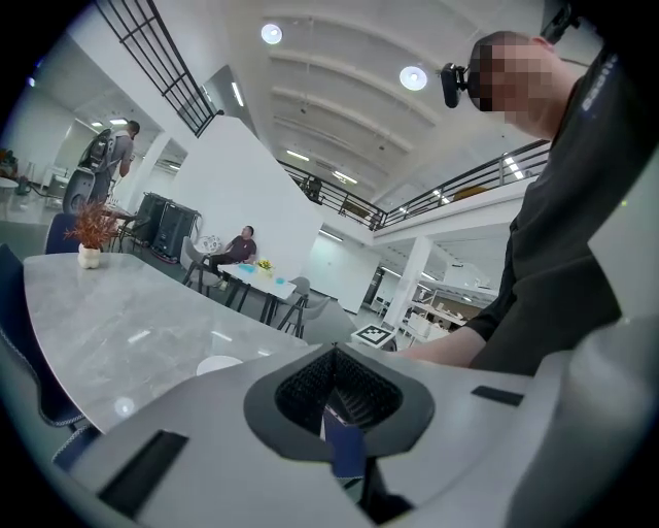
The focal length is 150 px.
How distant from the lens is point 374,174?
6.266m

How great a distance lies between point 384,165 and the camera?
5.635 m

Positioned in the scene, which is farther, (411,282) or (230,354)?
(411,282)

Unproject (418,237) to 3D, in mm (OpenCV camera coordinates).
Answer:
(1625, -514, 2702)

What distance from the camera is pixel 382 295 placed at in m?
5.599

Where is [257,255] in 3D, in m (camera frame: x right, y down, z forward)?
(-1.501, -0.195, 2.955)

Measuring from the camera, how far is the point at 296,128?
16.779 feet

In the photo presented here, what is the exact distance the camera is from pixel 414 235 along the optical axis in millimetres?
2870

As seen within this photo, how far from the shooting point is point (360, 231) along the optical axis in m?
4.806

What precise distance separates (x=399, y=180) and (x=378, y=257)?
9.515 ft

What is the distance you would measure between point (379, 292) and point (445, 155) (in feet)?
15.660

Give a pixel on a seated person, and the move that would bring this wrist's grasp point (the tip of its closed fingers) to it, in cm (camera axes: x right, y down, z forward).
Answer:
(244, 246), offset (-168.5, -39.6, 262.1)

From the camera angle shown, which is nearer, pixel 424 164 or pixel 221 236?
pixel 221 236

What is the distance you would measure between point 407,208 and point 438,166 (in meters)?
1.685

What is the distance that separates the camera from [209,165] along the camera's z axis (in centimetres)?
269.0

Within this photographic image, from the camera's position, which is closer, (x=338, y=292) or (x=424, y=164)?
(x=424, y=164)

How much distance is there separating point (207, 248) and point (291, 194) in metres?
2.025

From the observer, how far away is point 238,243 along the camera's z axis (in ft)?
8.938
